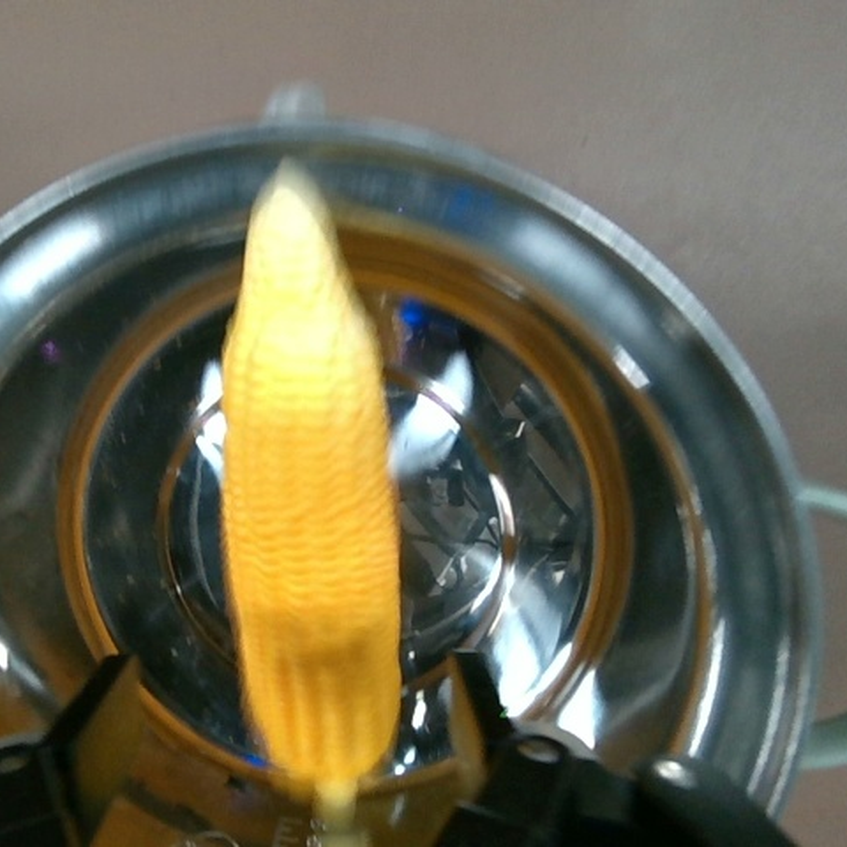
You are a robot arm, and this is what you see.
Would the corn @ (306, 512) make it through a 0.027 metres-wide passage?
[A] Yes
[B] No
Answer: [B] No
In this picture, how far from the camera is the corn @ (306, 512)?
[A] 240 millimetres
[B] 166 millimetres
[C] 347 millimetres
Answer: [B] 166 millimetres
